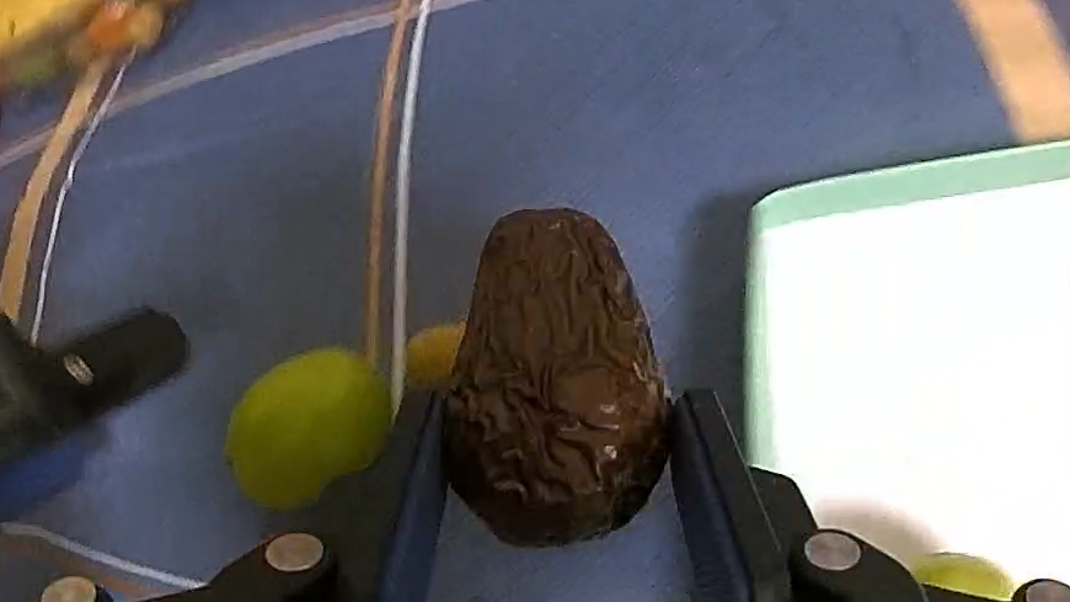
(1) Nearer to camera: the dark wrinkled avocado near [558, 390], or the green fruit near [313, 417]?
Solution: dark wrinkled avocado
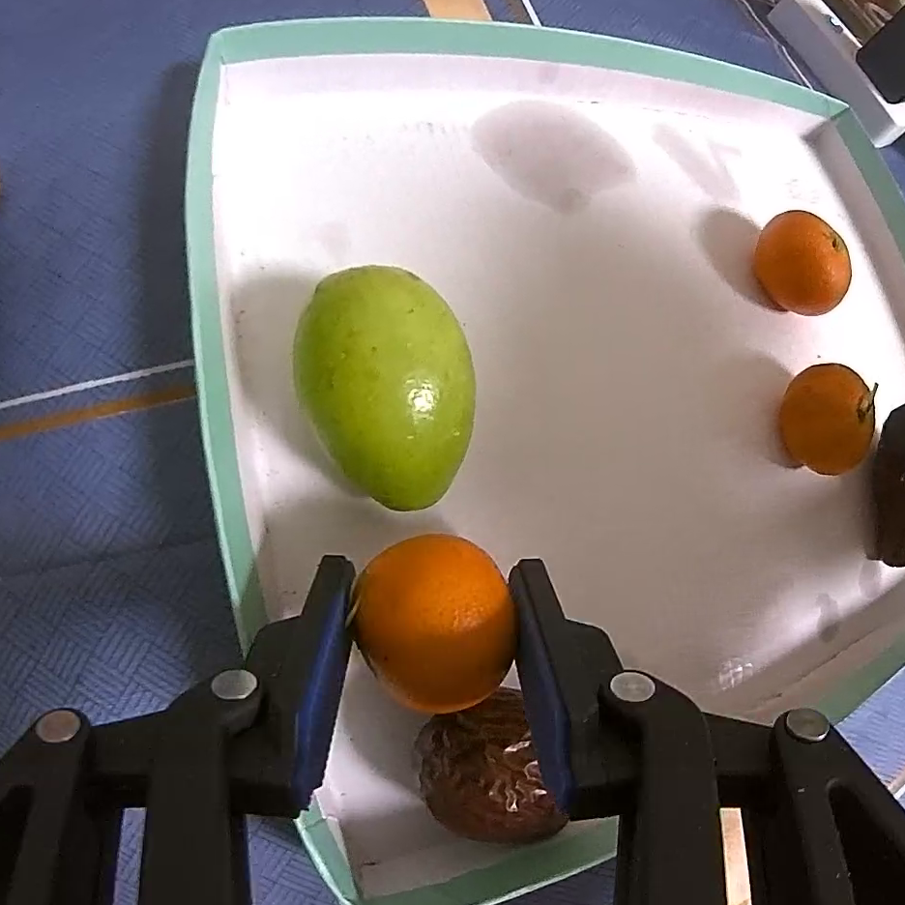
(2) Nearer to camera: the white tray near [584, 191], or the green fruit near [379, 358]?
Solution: green fruit
